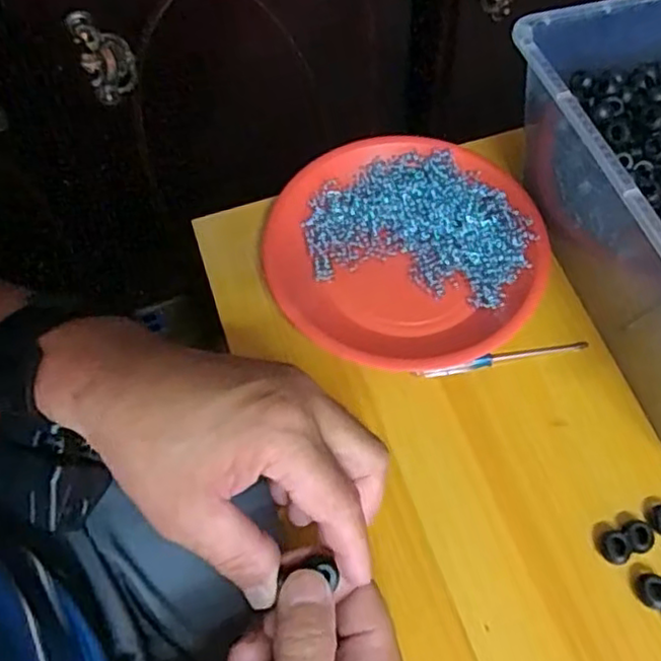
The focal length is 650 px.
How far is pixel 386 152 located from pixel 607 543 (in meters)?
0.311

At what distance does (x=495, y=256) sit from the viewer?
45.0 centimetres

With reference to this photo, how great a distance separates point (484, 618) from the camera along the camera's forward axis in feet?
1.202

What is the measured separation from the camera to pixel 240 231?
48.3 cm

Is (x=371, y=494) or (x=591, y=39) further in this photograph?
(x=591, y=39)

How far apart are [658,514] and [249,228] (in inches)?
12.89

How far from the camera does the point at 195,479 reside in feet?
0.915

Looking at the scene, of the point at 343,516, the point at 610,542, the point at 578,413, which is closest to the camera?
the point at 343,516

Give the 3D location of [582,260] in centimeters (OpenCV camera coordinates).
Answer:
(18.5, -5.2, 45.8)

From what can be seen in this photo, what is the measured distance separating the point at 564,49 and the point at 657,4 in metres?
0.069

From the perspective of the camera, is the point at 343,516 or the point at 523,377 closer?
the point at 343,516

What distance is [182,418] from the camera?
0.278 metres

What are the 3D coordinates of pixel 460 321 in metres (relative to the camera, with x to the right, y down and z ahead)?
(0.091, -0.007, 0.446)

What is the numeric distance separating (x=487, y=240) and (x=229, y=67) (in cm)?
30.5

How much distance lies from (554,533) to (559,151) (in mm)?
255

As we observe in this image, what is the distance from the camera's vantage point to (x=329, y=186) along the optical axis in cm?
48.9

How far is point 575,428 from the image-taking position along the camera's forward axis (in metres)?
0.410

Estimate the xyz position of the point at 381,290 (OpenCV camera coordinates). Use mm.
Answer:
(37, -30, 462)

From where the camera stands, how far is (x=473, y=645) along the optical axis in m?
0.362

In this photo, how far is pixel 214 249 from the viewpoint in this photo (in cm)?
47.9

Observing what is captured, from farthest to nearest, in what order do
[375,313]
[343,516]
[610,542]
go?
[375,313], [610,542], [343,516]

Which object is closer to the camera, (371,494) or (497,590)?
(371,494)

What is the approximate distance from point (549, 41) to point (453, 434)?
0.265m
